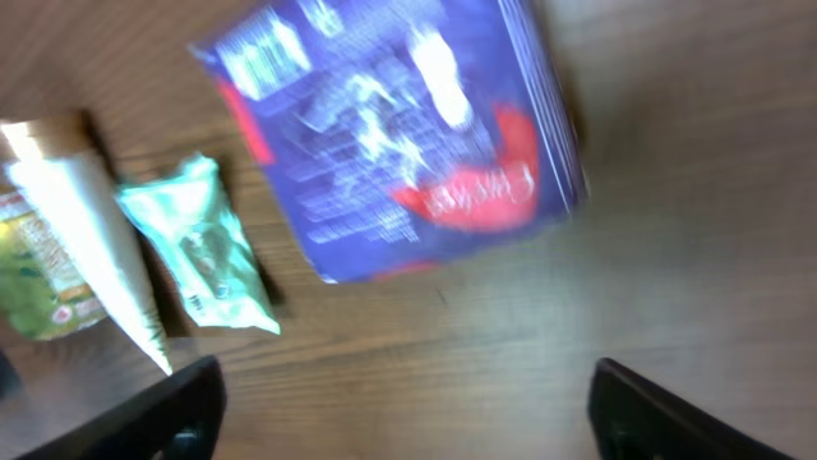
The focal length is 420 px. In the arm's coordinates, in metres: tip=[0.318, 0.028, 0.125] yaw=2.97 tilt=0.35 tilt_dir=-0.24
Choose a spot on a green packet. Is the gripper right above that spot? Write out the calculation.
Green packet: at (174, 206)
Spot straight below the gripper: (474, 242)
Gap right in the picture ≈ -0.187 m
Gap up in the picture ≈ -0.017 m (as if seen from straight overhead; perspective puts the point's pixel above the landing spot)
Picture right, in the arm's axes = (cos(yaw), sin(yaw)) = (cos(2.97), sin(2.97)) = (-0.985, 0.171)
Picture up, in the arm's axes = (-sin(yaw), cos(yaw)) = (-0.171, -0.985)
Move = gap right * picture right + gap up * picture up = -0.187 * (-0.985, 0.171) + (-0.017) * (-0.171, -0.985) = (0.187, -0.015) m
Target = tip + move = (0.318, 0.028) + (0.187, -0.015) = (0.505, 0.013) m
Length of the move = sqrt(0.187^2 + (-0.015)^2) = 0.188 m
Lined up (within 0.02 m)? 0.188 >= 0.02, so no
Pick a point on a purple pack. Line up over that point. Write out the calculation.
Purple pack: at (392, 97)
Spot straight below the gripper: (474, 242)
Gap right in the picture ≈ -0.034 m
Gap up in the picture ≈ 0.053 m
Picture right, in the arm's axes = (cos(yaw), sin(yaw)) = (cos(2.97), sin(2.97)) = (-0.985, 0.171)
Picture up, in the arm's axes = (-sin(yaw), cos(yaw)) = (-0.171, -0.985)
Move = gap right * picture right + gap up * picture up = -0.034 * (-0.985, 0.171) + 0.053 * (-0.171, -0.985) = (0.024, -0.058) m
Target = tip + move = (0.318, 0.028) + (0.024, -0.058) = (0.342, -0.030) m
Length of the move = sqrt(0.024^2 + (-0.058)^2) = 0.063 m
Already lined up (within 0.02 m)? 0.063 >= 0.02, so no
